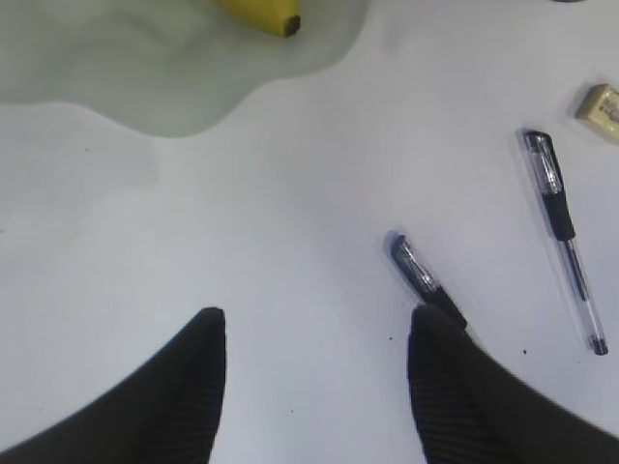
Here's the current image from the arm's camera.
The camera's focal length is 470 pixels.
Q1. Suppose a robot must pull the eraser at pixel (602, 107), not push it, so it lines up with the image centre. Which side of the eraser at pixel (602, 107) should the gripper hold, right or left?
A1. left

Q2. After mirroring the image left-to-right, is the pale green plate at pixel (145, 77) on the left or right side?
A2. right

